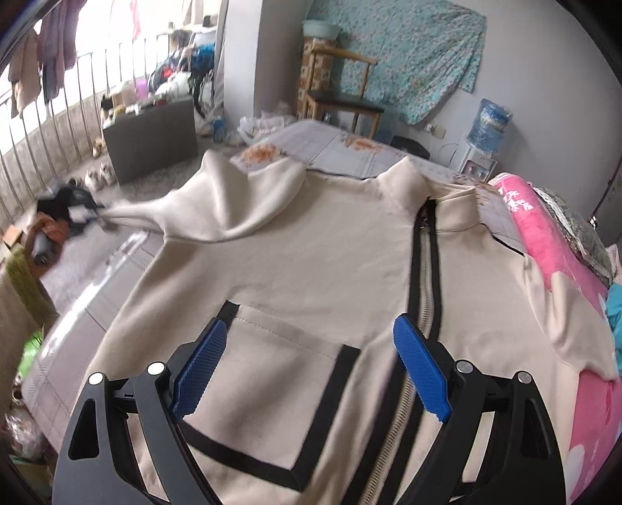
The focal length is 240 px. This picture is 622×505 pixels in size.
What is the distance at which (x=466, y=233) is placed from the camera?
0.310 meters

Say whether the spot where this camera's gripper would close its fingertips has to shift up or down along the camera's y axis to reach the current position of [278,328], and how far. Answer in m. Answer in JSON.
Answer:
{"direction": "down", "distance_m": 0.023}

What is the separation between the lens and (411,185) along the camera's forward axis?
0.310m

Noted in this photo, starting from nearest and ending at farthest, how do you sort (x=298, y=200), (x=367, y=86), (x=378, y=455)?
(x=378, y=455), (x=298, y=200), (x=367, y=86)

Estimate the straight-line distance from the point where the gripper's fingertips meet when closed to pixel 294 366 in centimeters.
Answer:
6.6

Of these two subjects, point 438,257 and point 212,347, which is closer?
point 212,347

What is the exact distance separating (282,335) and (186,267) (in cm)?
11.1

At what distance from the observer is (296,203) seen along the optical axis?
0.990ft

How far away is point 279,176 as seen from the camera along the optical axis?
1.045 feet

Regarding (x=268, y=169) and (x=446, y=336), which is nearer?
(x=446, y=336)

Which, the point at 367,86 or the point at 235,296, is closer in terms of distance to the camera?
the point at 235,296

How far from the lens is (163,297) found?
17.9 cm

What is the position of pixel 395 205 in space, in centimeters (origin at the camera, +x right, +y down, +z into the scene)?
(12.7, -7.4, 32.6)

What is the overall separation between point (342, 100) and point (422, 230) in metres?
1.148

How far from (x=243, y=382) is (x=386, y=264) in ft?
0.614

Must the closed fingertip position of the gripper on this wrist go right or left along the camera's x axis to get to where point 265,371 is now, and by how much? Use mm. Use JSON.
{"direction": "left", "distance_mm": 34}

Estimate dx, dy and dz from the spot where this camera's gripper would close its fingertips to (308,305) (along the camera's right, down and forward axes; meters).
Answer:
(0.000, 0.006, 0.077)

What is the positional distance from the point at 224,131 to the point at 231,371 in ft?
5.616

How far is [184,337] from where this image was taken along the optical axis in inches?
6.79

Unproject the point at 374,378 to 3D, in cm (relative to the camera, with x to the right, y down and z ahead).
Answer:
(5.4, 9.9, 17.2)

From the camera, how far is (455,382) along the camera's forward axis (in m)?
0.063

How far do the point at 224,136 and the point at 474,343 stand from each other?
1.759 metres

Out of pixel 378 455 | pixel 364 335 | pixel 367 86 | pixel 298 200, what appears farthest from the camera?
pixel 367 86

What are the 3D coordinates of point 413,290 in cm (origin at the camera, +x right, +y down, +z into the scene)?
(11.3, 3.6, 23.6)

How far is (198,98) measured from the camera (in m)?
1.480

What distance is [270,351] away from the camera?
17.7 cm

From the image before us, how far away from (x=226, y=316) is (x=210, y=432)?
0.100 metres
